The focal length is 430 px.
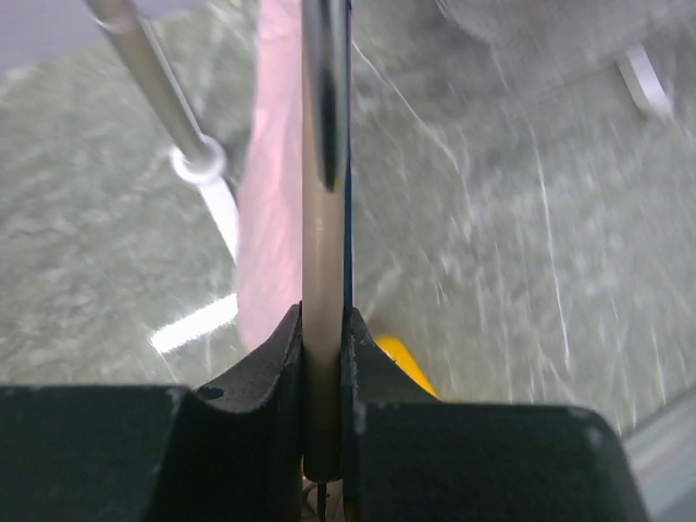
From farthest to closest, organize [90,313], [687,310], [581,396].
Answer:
[687,310] > [581,396] > [90,313]

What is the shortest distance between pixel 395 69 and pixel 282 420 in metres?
0.541

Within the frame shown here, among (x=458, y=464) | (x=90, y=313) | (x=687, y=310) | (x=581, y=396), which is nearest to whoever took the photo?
(x=458, y=464)

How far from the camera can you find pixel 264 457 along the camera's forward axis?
6.3cm

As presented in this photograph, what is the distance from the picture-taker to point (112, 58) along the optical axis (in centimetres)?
48.7

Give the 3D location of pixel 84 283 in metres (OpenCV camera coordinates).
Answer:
(-0.282, 0.021, 0.454)

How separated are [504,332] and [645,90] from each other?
15.04 inches

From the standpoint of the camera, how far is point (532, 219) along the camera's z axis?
0.539 meters

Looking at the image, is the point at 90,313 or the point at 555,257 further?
the point at 555,257

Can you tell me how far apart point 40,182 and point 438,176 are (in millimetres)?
454

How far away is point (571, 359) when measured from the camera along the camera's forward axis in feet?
1.718

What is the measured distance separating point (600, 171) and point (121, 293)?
0.613 meters

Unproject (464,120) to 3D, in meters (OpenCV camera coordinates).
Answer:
(0.152, -0.184, 0.543)

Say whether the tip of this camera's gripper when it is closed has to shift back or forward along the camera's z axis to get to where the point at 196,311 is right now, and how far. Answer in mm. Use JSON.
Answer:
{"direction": "forward", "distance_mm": 318}

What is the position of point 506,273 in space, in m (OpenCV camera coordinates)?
(0.197, 0.012, 0.525)

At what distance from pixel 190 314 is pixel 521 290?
1.288 ft

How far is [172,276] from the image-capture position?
0.468m

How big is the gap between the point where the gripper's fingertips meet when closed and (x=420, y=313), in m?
0.368

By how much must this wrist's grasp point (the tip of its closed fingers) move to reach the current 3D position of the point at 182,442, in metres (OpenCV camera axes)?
(-0.010, -0.001, -0.109)

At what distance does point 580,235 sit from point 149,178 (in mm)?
532

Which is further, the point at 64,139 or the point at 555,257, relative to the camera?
the point at 555,257

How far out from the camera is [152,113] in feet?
1.593

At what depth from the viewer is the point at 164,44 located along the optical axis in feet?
1.632

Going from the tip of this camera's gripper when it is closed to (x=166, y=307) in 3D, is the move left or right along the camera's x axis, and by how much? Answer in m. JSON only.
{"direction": "left", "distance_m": 0.190}

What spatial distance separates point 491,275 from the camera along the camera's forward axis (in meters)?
0.522

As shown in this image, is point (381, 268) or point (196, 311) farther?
point (381, 268)

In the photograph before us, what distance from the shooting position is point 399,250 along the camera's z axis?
509mm
